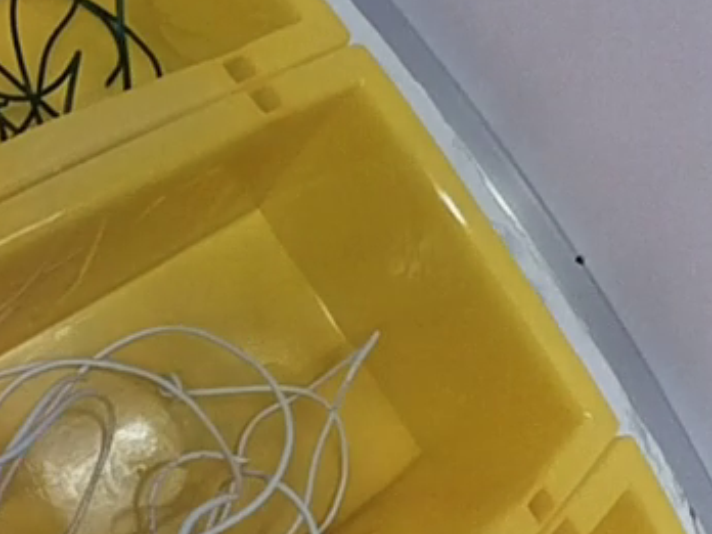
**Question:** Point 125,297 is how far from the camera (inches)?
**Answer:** Roughly 7.9 in.

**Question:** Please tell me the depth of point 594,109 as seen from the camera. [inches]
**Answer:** Roughly 10.5 in.

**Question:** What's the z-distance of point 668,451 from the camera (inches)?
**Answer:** Roughly 11.5 in.

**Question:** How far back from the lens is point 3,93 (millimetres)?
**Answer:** Roughly 192 mm.

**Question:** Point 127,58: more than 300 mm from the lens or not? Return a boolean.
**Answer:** False

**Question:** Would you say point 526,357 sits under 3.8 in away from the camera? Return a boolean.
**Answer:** False

